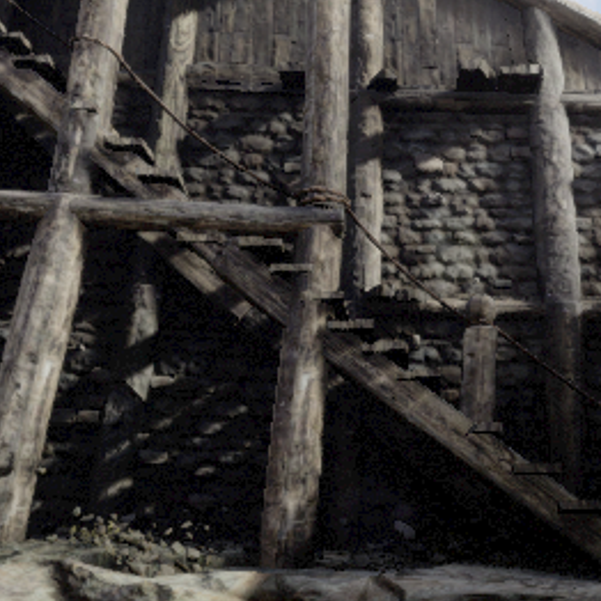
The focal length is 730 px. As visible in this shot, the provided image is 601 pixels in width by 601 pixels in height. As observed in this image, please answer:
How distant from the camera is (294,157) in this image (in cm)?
966

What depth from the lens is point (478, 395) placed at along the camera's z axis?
19.8 ft

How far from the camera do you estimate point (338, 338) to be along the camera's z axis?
640 cm

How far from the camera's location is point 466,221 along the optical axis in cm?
903

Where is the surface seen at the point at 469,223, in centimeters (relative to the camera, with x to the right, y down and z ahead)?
(214, -94, 901)

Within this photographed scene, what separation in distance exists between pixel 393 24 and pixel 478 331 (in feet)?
18.4

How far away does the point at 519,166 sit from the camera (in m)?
9.21

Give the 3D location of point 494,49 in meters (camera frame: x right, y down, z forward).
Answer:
(2.67, -3.34, 9.89)

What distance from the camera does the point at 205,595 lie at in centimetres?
415

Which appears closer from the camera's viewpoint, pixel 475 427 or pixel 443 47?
pixel 475 427

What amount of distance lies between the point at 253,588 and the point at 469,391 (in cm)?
250

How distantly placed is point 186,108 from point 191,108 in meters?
0.06

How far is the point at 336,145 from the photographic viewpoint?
7.05 meters

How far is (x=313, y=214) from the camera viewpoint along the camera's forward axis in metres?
6.78

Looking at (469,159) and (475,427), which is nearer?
(475,427)

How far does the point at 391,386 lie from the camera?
6.17 m

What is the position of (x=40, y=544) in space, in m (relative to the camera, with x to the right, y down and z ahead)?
(-1.92, 1.88, 5.82)

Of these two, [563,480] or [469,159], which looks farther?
[469,159]

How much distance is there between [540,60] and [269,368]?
5.33 meters

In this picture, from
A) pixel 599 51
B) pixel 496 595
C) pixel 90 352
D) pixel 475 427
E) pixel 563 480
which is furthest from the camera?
pixel 599 51

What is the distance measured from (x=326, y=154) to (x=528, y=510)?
145 inches

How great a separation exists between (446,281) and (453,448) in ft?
10.7

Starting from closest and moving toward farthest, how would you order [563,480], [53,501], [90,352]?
1. [563,480]
2. [53,501]
3. [90,352]
